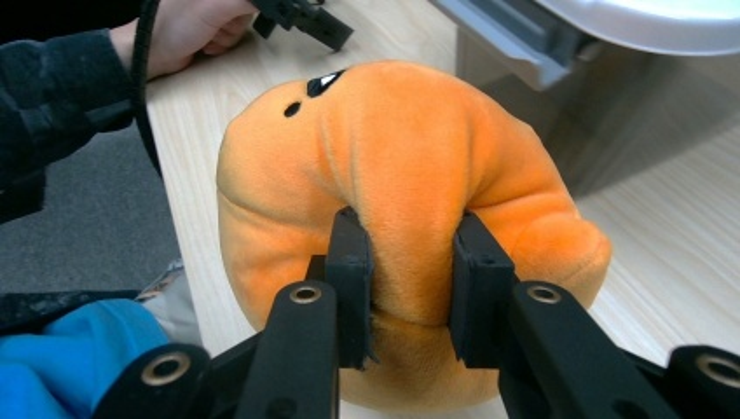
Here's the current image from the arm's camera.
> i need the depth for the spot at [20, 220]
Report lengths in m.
1.051 m
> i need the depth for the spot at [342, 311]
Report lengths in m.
0.073 m
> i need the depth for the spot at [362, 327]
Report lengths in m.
0.074 m
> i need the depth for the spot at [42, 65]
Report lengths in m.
0.281 m
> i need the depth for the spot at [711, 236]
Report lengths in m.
0.223 m
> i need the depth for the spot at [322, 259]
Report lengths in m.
0.088 m
